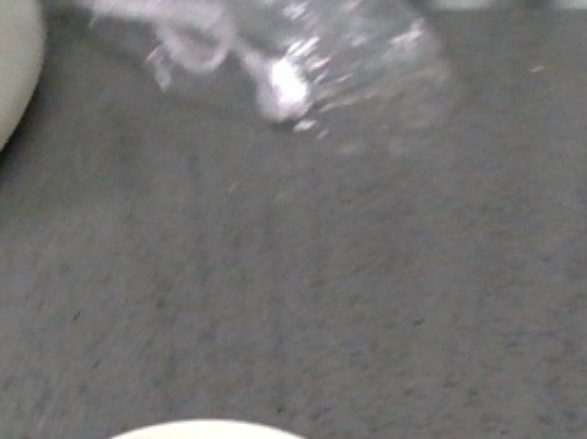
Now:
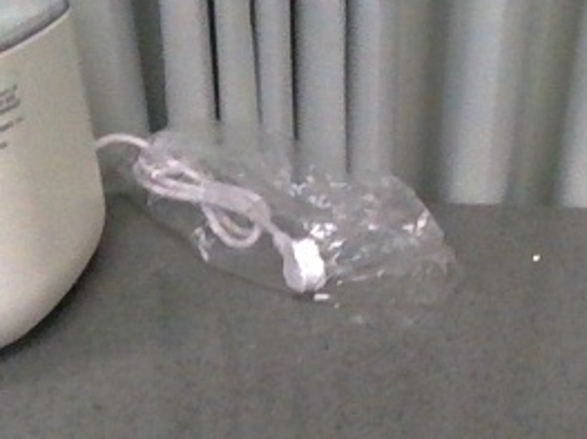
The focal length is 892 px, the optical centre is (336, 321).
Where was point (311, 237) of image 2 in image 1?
[287, 57]
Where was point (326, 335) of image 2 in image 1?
[315, 170]
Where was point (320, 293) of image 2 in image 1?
[302, 121]
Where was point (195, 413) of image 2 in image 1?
[177, 269]
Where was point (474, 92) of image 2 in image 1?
out of view
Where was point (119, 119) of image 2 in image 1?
out of view
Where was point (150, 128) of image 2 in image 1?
out of view
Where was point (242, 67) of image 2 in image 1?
out of view
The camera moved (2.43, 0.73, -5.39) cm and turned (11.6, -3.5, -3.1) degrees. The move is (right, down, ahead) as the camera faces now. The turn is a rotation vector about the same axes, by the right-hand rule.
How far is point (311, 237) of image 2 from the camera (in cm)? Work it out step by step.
In image 1: (287, 57)
Lens distortion: small
Corrected for the turn = (287, 57) rotated by (-11.6, 3.5, 3.1) degrees = (352, 244)
Disparity in x = 352 − 311 = 41 px
Pixels from centre = 352 − 336 = 16 px
Depth = (focal length × move right − pixels from centre × move ahead) / disparity = (892 × 2.43 − 16 × (-5.39)) / 41 = (2167.56 − (-86.24)) / 41 = 2253.8 / 41 = 55.0 cm
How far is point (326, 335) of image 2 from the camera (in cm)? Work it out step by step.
In image 1: (315, 170)
Lens distortion: small
Corrected for the turn = (315, 170) rotated by (-11.6, 3.5, 3.1) degrees = (373, 353)
Disparity in x = 373 − 326 = 47 px
Pixels from centre = 373 − 336 = 37 px
Depth = (focal length × move right − pixels from centre × move ahead) / disparity = (892 × 2.43 − 37 × (-5.39)) / 47 = (2167.56 − (-199.43)) / 47 = 2366.99 / 47 = 50.4 cm
